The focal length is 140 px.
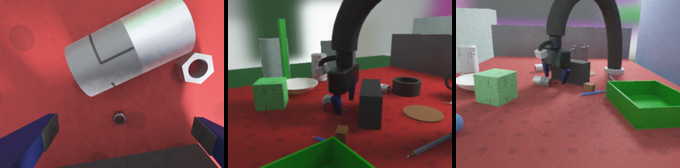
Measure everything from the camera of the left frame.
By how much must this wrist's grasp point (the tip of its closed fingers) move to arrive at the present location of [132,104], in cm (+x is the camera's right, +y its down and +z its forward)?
(0.7, -1.2, 1.0)

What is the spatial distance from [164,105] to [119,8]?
0.255 feet

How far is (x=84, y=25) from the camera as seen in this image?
0.306 feet

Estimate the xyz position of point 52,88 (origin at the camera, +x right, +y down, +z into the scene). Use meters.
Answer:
(-0.044, 0.003, 0.107)

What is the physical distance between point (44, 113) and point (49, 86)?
0.077 feet

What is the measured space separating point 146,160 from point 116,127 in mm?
37

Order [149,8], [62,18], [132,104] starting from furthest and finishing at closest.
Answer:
1. [132,104]
2. [62,18]
3. [149,8]

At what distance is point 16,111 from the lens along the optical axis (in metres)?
0.11

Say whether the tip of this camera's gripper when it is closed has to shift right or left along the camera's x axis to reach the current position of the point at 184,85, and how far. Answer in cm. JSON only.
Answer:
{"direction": "right", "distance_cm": 4.6}

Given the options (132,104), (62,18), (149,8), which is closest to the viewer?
(149,8)

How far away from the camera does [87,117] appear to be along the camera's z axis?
115mm

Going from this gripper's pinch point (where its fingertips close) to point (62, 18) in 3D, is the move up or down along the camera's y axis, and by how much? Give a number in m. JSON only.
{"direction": "up", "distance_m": 0.070}

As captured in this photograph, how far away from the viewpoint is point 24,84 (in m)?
0.10

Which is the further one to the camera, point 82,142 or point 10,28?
point 82,142

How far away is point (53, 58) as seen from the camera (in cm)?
10.0

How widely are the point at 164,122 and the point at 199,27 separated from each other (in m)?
0.07

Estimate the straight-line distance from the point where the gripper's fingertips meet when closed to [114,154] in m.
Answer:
0.04

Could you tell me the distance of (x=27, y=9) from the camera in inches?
3.54

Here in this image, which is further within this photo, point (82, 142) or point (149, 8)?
point (82, 142)

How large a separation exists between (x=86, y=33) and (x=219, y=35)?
90 millimetres

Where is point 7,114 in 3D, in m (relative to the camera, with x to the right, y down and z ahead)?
(-0.082, 0.024, 0.113)

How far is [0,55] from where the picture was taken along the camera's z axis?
0.10 meters

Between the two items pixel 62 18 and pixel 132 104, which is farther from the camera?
pixel 132 104

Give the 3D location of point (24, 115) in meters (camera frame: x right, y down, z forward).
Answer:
(-0.069, 0.025, 0.113)

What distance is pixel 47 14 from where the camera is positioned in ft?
0.30

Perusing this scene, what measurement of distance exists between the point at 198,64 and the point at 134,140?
7.9cm

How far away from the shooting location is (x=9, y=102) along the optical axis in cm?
10.9
